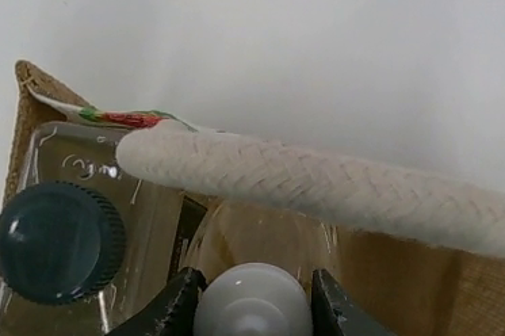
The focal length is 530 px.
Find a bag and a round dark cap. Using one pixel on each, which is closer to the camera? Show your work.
Bag: pixel (437, 294), depth ≈ 30.5 cm
Round dark cap: pixel (58, 244), depth ≈ 14.5 cm
Depths: 14.5 < 30.5
Closer: round dark cap
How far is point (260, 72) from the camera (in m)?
0.331
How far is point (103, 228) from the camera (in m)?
0.147
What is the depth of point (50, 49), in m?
0.333
